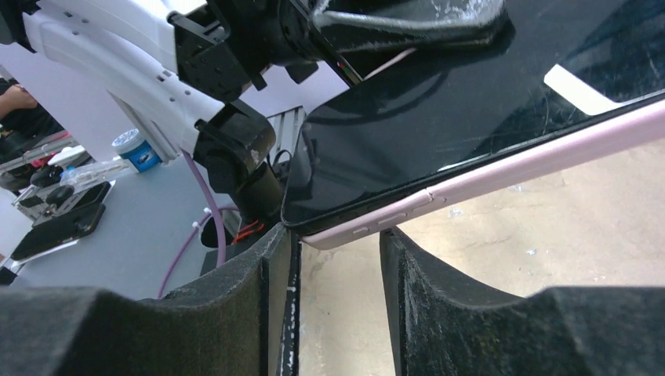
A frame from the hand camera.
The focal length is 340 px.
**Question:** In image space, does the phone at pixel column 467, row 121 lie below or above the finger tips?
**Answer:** In the picture, the phone at pixel column 467, row 121 is above the finger tips.

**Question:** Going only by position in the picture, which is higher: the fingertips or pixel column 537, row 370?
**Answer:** In the picture, the fingertips appear higher than pixel column 537, row 370.

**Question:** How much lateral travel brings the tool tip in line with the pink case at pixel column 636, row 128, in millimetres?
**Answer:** From here, 73 mm right.

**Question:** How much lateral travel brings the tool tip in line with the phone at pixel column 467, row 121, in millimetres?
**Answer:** From here, 42 mm right.

